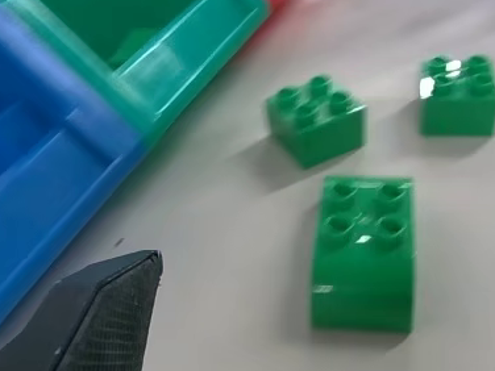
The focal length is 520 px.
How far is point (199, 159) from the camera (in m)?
0.237
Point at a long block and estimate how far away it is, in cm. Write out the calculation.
Pixel: (364, 253)
Opposite edges: (314, 252), (414, 256)
Size in the image = sqrt((414 - 314)^2 + (256 - 252)^2) = 100 px
Actual size ≈ 2.9 cm
Depth = focal length * actual size / size in the image = 520 * 2.9 / 100 = 15.1 cm
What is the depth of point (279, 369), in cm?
15.7
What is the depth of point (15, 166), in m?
0.156
